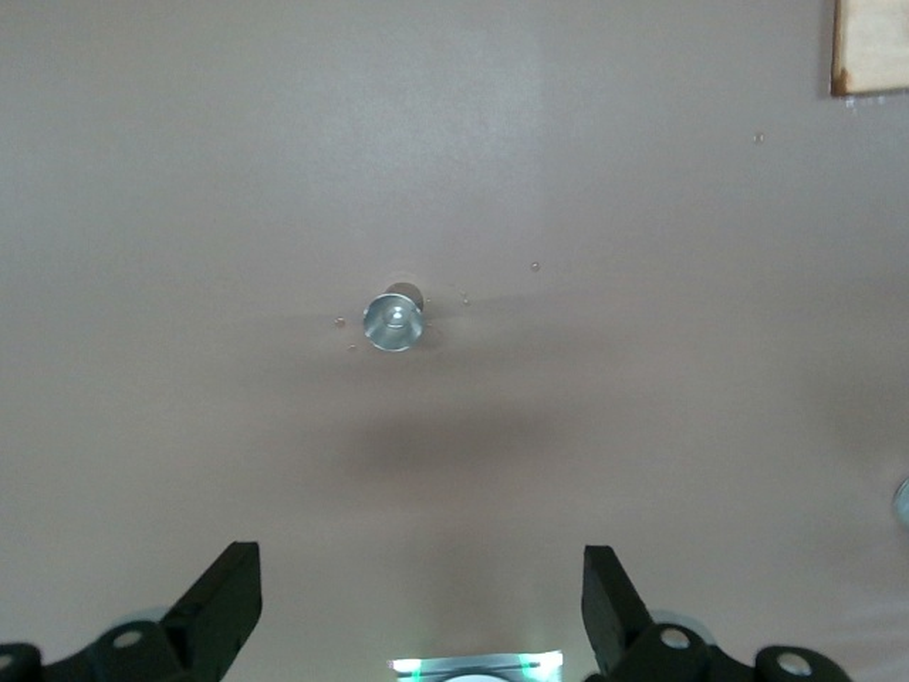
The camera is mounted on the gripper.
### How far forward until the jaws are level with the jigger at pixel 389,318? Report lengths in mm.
291 millimeters

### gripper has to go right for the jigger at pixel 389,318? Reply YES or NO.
NO

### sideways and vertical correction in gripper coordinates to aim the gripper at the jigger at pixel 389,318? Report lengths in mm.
47 millimeters left, 60 millimeters up

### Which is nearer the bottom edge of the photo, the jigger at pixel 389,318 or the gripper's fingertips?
the gripper's fingertips

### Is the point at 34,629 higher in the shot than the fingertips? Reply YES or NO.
NO

